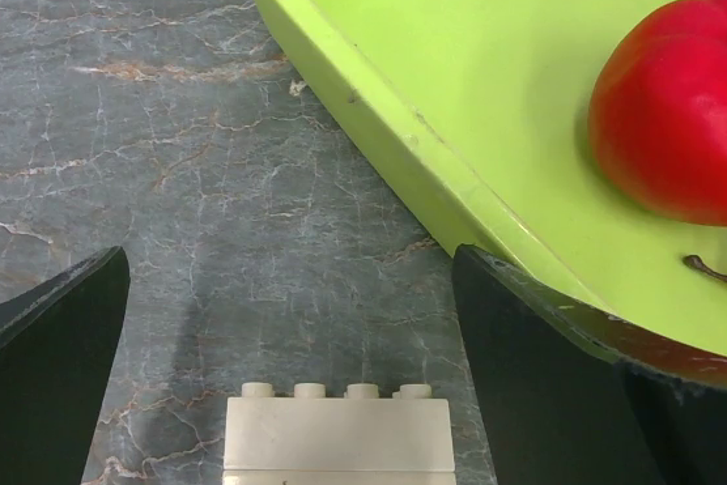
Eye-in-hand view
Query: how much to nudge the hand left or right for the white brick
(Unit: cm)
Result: 1.4 cm right
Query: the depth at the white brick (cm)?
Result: approx. 15.6 cm
